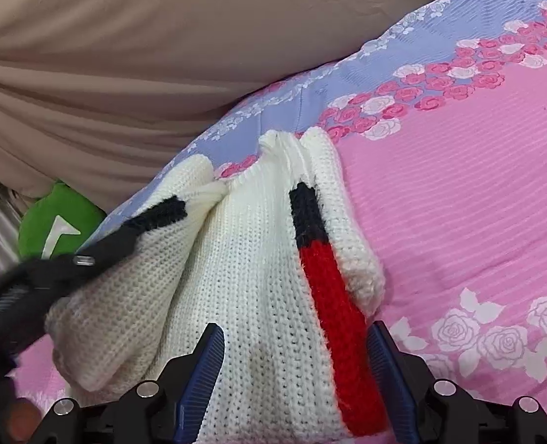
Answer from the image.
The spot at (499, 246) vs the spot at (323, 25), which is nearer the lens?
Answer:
the spot at (499, 246)
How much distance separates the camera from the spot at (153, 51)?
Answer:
19.2 inches
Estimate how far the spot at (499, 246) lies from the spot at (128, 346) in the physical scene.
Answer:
8.1 inches
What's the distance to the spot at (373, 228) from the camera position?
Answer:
7.2 inches
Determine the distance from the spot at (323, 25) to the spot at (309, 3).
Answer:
2.1 inches
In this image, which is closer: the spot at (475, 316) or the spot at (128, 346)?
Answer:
the spot at (475, 316)
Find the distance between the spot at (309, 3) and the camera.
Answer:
17.7 inches
